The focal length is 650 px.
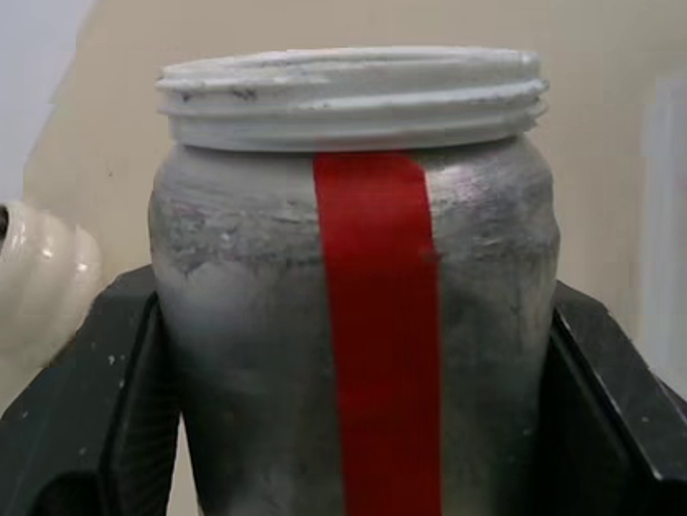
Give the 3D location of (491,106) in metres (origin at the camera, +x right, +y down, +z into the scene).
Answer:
(0.014, -0.015, 0.065)

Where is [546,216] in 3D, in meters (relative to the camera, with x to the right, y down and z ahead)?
(0.021, -0.004, 0.069)

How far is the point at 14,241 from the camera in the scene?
37.1 cm

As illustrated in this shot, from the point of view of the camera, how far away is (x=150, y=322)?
2.92 inches

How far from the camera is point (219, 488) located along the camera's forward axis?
0.075m

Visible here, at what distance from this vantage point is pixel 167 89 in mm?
69

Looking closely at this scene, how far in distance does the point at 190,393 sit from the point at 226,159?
0.028 metres

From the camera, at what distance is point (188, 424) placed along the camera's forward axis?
7.8 cm

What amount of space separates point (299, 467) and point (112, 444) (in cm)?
1.9

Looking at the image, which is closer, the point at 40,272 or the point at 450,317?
the point at 450,317

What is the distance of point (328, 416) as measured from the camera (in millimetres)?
65

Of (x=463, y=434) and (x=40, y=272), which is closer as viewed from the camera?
(x=463, y=434)

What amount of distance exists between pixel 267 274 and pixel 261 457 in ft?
0.069

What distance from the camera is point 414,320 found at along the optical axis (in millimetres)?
62

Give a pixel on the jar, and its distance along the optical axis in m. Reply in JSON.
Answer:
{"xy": [355, 335], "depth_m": 0.062}

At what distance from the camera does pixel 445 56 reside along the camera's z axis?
0.063m
